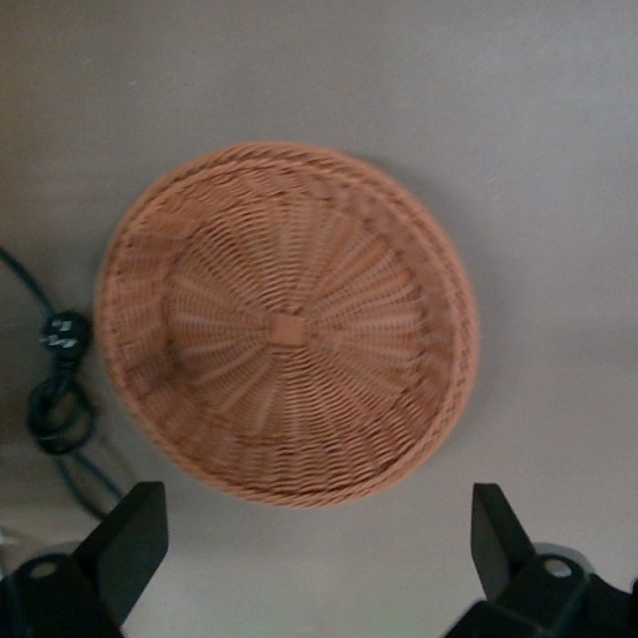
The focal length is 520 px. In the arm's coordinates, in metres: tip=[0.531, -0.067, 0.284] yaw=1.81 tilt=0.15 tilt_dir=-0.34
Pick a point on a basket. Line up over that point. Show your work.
Basket: pixel (285, 323)
Going straight down, the gripper lands at: (372, 291)
Error right in the picture ≈ -0.074 m
Error up in the picture ≈ -0.028 m
Picture right, in the arm's axes = (cos(yaw), sin(yaw)) = (cos(1.81), sin(1.81)) = (-0.237, 0.972)
Picture up, in the arm's axes = (-sin(yaw), cos(yaw)) = (-0.972, -0.237)
Move = error right × picture right + error up × picture up = -0.074 × (-0.237, 0.972) + (-0.028) × (-0.972, -0.237) = (0.045, -0.065) m
Target = tip + move = (0.531, -0.067) + (0.045, -0.065) = (0.576, -0.132) m
Length of the move = √(0.045² + (-0.065)²) = 0.079 m
Lined up before moving (within 0.02 m)? 0.079 ≥ 0.02, so no
